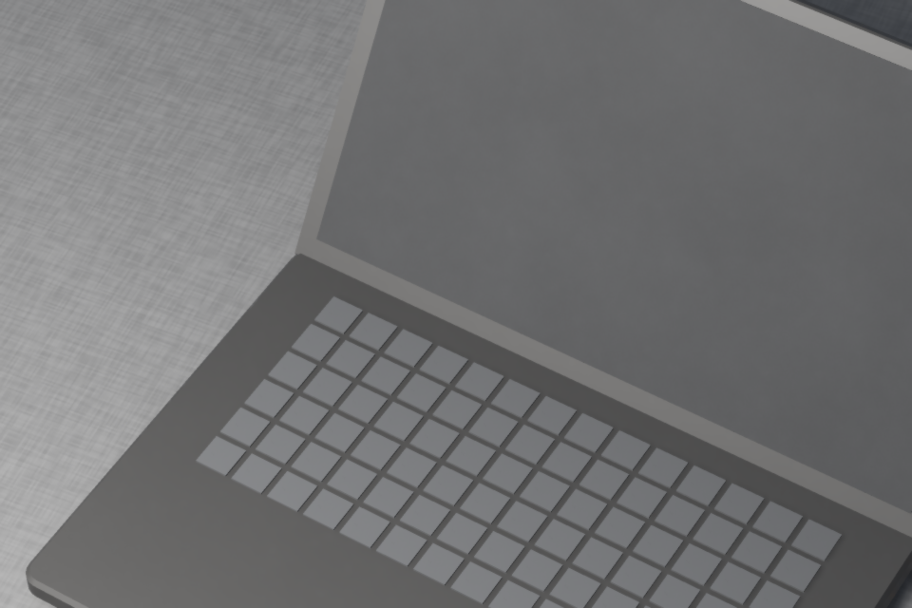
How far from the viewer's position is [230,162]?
157.9 centimetres

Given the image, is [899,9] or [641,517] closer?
[641,517]

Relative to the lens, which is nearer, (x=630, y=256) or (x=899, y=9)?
(x=630, y=256)

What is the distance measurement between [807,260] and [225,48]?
0.363 m

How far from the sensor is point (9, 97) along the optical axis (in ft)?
5.284

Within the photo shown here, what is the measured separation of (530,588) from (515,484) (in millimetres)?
55

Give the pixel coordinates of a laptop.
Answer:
[556,332]

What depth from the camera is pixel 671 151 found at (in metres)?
1.428

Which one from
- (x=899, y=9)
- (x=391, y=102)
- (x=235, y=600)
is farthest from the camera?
(x=899, y=9)

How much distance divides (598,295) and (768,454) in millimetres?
104

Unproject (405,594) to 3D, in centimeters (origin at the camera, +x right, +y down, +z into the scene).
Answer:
(-2.2, 12.4, 139.7)

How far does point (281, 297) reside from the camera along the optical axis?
150.7 cm

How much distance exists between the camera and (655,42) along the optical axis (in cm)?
142.2

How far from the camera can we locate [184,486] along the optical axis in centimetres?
143.7

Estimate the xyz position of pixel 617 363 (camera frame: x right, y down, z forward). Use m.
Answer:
(0.072, 0.027, 1.459)

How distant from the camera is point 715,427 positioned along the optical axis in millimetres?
1444

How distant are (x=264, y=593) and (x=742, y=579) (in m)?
0.205

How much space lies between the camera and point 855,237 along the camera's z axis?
139.6 centimetres
